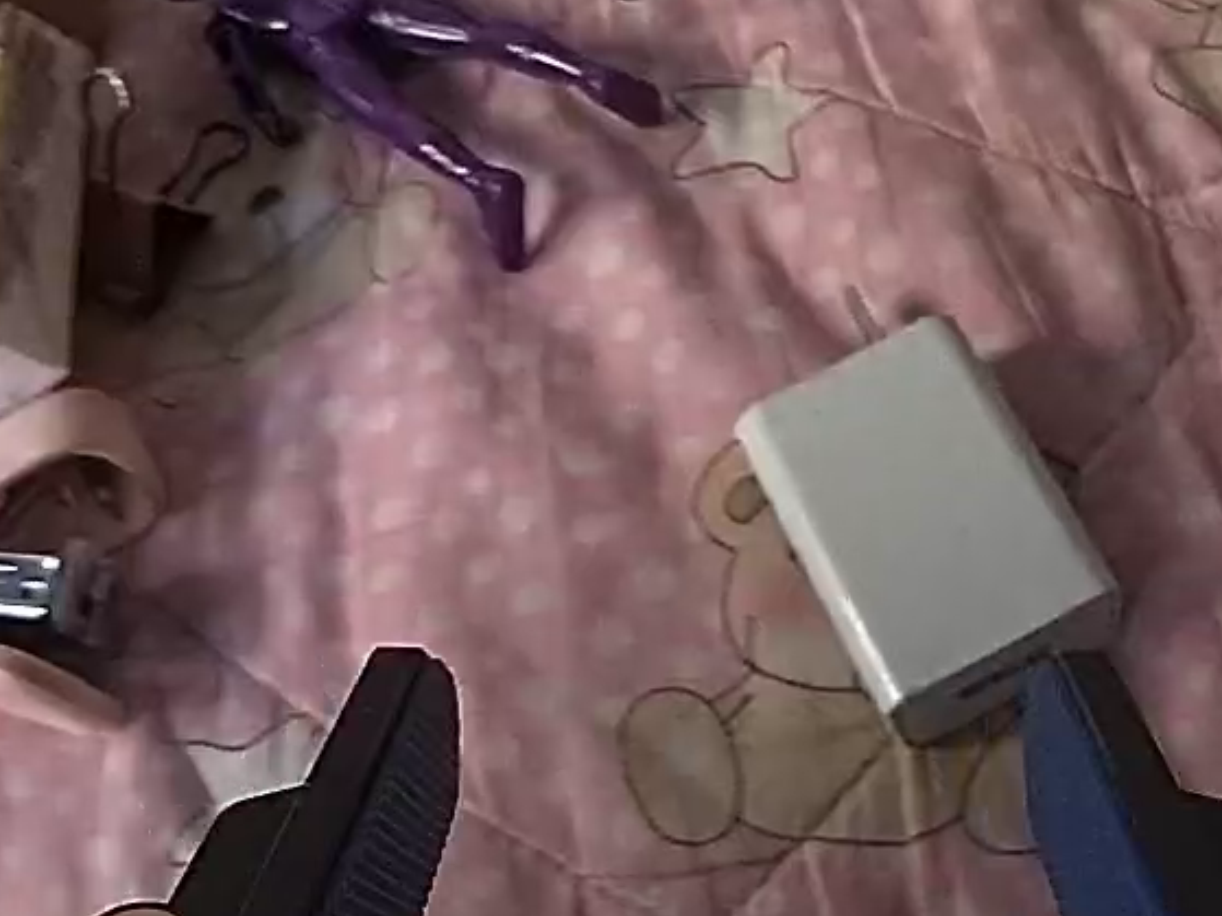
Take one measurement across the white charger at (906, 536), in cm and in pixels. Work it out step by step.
Real size: about 3.0 cm
Edge pixels: (815, 590), (1042, 458)
Size in the image = sqrt((1042 - 815)^2 + (590 - 458)^2) = 263 px
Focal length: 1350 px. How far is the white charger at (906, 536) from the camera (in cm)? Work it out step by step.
Depth = focal length * real size / size in the image = 1350 * 3.0 / 263 = 15.4 cm
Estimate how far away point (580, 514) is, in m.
0.182
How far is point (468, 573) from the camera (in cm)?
18.1
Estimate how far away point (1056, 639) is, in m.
0.145
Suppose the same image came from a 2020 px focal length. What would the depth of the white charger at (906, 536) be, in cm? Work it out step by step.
Depth = focal length * real size / size in the image = 2020 * 3.0 / 263 = 23.0 cm
